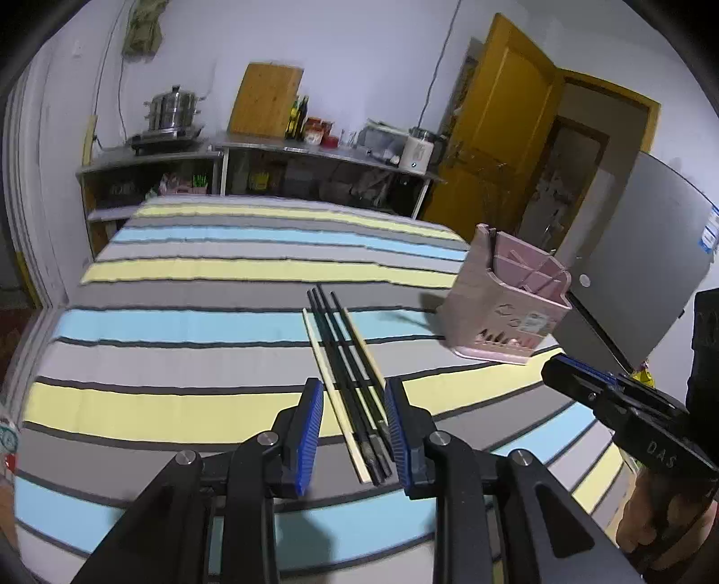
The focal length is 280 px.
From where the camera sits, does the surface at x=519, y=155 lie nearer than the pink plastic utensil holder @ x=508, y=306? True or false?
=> false
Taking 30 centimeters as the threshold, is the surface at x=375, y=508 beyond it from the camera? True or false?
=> false
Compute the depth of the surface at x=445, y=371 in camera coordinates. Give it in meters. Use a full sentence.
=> Looking through the camera, the surface at x=445, y=371 is about 0.296 meters away.
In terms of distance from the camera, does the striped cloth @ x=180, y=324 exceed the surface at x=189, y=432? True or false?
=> true
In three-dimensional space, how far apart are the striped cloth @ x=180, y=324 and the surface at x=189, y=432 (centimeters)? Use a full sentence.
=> Measured in 3D, the distance from the striped cloth @ x=180, y=324 to the surface at x=189, y=432 is 12.1 centimeters.
